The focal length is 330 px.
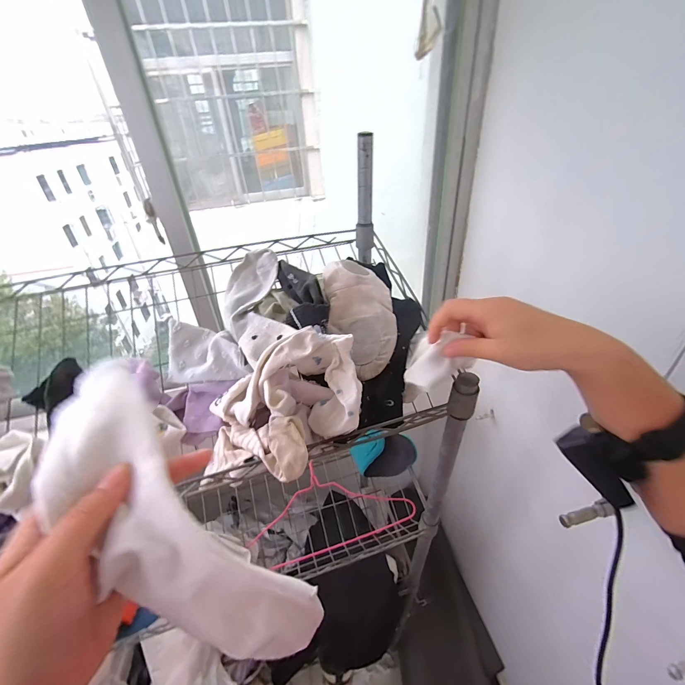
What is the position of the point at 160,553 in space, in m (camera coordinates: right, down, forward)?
(-0.101, 0.117, 0.183)

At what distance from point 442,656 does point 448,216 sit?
1.32 m

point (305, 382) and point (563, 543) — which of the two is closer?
point (305, 382)

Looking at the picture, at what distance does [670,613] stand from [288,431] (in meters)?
0.63

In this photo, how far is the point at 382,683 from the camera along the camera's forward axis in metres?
1.09

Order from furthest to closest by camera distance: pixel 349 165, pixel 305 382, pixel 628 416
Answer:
pixel 349 165 > pixel 305 382 > pixel 628 416

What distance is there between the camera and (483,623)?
1088mm

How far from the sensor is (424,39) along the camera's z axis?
22.31 inches

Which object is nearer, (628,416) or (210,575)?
(210,575)

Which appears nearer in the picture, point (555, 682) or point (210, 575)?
point (210, 575)

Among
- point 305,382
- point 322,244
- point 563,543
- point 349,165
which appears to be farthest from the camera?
point 349,165

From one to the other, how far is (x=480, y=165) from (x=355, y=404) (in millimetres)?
624

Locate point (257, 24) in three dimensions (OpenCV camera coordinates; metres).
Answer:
(-0.544, -2.034, 2.115)

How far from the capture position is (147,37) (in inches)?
78.27

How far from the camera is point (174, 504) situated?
19.3 cm

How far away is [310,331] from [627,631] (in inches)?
27.13

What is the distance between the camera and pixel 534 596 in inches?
33.92

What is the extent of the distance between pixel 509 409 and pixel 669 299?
42.0 cm

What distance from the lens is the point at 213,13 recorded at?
79.23 inches

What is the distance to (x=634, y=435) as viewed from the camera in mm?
280

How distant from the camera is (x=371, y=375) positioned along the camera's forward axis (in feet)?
1.43

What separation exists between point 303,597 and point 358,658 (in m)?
0.82

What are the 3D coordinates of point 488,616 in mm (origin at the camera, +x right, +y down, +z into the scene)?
(471, 884, 1068)
